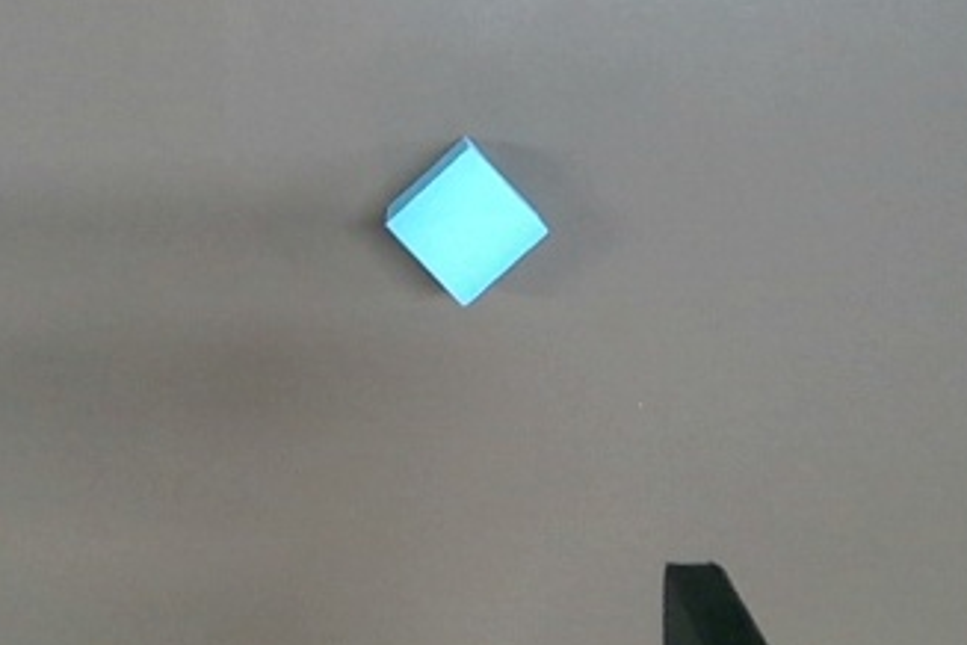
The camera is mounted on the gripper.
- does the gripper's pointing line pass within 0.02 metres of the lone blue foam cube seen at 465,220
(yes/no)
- no
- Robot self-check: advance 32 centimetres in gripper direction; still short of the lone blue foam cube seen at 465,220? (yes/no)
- yes
